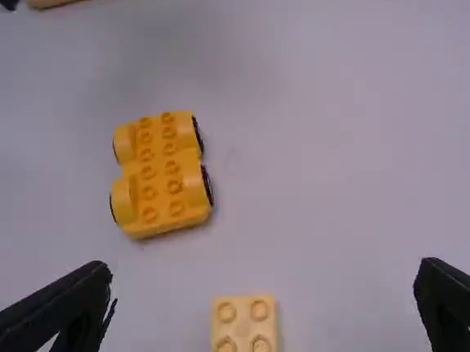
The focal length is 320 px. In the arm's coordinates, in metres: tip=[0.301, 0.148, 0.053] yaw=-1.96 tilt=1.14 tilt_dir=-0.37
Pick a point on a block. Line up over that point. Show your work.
Block: pixel (243, 325)
Where the gripper would land: (272, 330)
Offset right in the image ~ -0.014 m
Offset up in the image ~ 0.002 m
Image right, in the arm's axes = (cos(yaw), sin(yaw)) = (cos(-1.96), sin(-1.96)) = (-0.379, -0.925)
Image up, in the arm's axes = (-sin(yaw), cos(yaw)) = (0.925, -0.379)
Move = offset right * image right + offset up * image up = -0.014 * (-0.379, -0.925) + 0.002 * (0.925, -0.379) = (0.007, 0.012) m
Target = tip + move = (0.301, 0.148) + (0.007, 0.012) = (0.308, 0.160) m
Distance to move = sqrt(0.007**2 + 0.012**2) = 0.014 m
Already lined up (within 0.02 m)? 0.014 < 0.02, so yes
